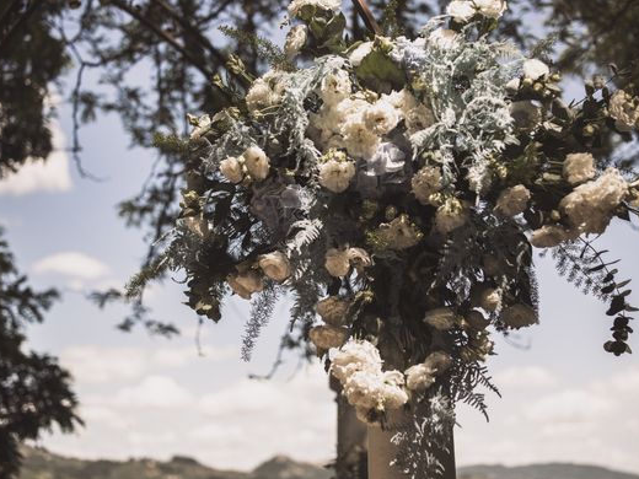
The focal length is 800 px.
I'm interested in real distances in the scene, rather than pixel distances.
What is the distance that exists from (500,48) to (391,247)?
0.47 meters

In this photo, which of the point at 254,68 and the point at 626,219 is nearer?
the point at 626,219

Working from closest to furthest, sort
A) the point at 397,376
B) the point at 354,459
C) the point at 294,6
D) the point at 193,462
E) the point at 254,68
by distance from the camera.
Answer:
1. the point at 397,376
2. the point at 294,6
3. the point at 354,459
4. the point at 254,68
5. the point at 193,462

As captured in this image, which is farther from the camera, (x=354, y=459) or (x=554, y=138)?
(x=354, y=459)

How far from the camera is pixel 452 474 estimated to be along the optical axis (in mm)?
1585

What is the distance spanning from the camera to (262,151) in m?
1.55

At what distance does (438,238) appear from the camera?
1534 millimetres

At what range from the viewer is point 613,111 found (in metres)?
1.53

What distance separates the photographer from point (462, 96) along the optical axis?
154 centimetres

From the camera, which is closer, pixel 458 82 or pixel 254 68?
pixel 458 82

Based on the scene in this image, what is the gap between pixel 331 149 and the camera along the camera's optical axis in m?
1.53

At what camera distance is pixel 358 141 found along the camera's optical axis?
58.5 inches

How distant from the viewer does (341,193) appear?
1.56 metres

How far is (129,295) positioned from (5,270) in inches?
181

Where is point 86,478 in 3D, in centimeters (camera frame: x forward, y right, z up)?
(867, -254, -260)

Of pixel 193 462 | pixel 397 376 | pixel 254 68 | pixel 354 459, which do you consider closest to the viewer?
pixel 397 376

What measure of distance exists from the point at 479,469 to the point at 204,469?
3.93 m

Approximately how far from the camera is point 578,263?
1566 mm

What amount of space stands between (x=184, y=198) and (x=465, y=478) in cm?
969

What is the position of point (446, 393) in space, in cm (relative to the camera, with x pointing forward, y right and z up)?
(150, 24, -29)

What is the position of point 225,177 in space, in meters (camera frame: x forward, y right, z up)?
(1.62, -0.19, 0.13)

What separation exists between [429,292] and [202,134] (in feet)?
1.90

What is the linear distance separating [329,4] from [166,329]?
3978mm
